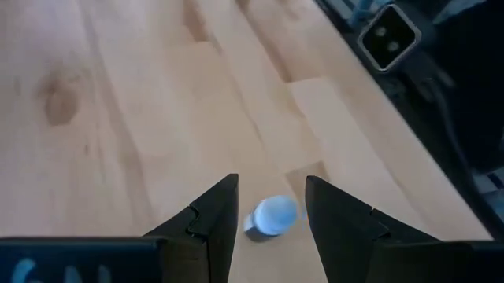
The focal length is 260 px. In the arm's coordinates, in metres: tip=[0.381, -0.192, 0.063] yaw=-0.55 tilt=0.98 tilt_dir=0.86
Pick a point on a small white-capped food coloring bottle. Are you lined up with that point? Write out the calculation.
Small white-capped food coloring bottle: pixel (271, 217)
Spot straight below the gripper: (269, 199)
Offset right in the picture ≈ 0.001 m
Offset up in the picture ≈ -0.009 m
Picture right, in the arm's axes = (cos(yaw), sin(yaw)) = (cos(-0.55), sin(-0.55)) = (0.853, -0.523)
Picture up, in the arm's axes = (-sin(yaw), cos(yaw)) = (0.523, 0.853)
Move = offset right × picture right + offset up × picture up = 0.001 × (0.853, -0.523) + (-0.009) × (0.523, 0.853) = (-0.004, -0.008) m
Target = tip + move = (0.381, -0.192) + (-0.004, -0.008) = (0.377, -0.200) m
Length of the move = √((-0.004)² + (-0.008)²) = 0.009 m
Lined up (within 0.02 m)? 0.009 < 0.02, so yes
